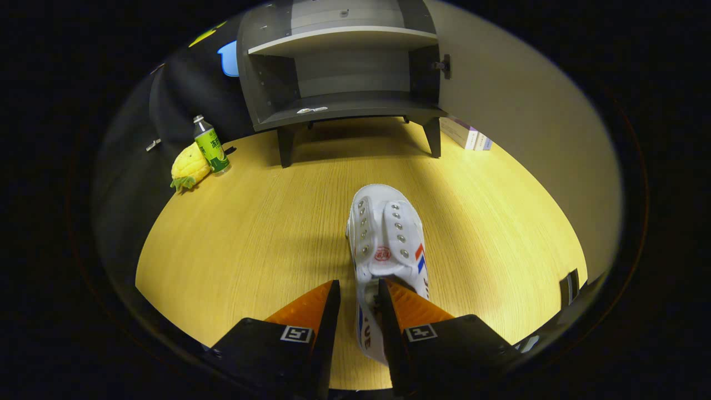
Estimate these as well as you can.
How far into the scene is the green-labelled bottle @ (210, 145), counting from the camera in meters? 0.339
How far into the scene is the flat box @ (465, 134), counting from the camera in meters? 0.372
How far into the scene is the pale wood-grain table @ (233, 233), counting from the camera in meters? 0.267
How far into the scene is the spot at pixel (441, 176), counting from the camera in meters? 0.317
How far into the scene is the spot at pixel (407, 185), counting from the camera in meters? 0.308
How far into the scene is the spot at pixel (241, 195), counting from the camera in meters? 0.338
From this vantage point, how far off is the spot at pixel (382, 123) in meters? 0.513
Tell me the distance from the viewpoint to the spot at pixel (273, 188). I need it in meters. 0.345
